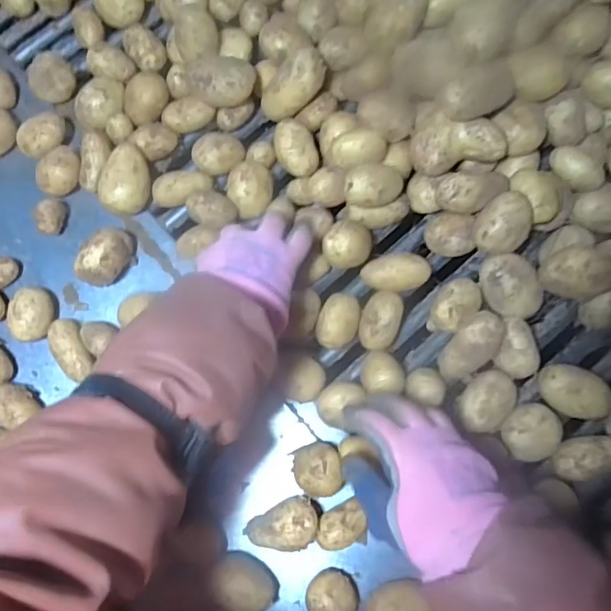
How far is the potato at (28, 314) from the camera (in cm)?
51.8
